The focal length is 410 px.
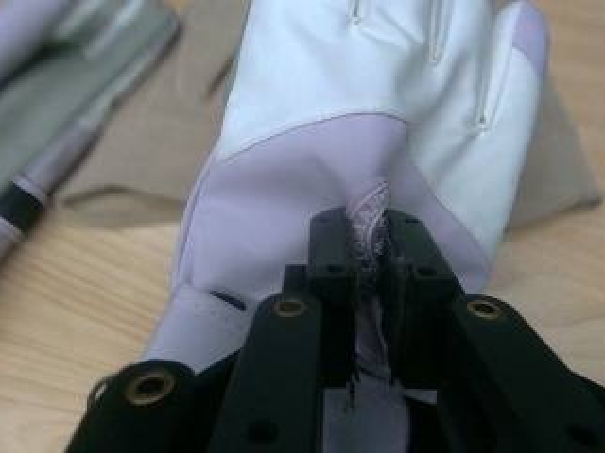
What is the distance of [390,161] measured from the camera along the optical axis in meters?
0.094

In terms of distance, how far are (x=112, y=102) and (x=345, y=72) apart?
0.178 m

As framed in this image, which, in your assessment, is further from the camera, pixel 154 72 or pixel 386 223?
pixel 154 72

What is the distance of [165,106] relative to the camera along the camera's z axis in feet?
0.773

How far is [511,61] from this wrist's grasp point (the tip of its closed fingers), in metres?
0.072

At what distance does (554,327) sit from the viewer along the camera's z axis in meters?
0.167

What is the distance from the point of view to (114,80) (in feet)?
0.755

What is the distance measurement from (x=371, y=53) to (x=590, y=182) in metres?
0.151

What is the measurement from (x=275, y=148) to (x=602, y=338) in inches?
6.32

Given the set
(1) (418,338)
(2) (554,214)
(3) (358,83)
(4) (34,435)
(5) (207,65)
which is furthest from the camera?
(5) (207,65)

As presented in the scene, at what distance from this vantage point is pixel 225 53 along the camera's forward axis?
241 mm

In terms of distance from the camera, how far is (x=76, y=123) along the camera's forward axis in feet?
0.707

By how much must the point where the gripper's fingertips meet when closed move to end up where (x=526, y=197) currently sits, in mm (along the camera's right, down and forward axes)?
(90, -20, 74)

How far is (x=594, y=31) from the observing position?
25.8 centimetres

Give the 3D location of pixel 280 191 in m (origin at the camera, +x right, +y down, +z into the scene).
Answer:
(-0.005, -0.008, 0.099)

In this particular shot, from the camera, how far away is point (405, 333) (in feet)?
0.242

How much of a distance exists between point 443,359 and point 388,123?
0.051 meters

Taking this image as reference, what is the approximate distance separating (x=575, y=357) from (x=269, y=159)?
15.1 cm

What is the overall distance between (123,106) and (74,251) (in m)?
0.086

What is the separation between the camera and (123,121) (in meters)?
0.230

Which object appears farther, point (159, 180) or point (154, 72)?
point (154, 72)

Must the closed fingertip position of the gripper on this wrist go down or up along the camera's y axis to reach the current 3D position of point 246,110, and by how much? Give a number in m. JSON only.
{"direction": "up", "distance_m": 0.035}

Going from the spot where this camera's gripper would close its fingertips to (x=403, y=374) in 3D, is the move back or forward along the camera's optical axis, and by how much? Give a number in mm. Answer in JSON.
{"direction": "back", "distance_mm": 37}

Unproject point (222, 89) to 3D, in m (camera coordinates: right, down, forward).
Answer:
(-0.045, -0.077, 0.232)

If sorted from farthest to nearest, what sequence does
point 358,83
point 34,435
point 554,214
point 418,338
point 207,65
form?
point 207,65, point 554,214, point 34,435, point 358,83, point 418,338

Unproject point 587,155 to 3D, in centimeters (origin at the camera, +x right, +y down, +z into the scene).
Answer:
(15.0, -3.8, 20.9)

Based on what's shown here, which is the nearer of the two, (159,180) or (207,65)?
(159,180)
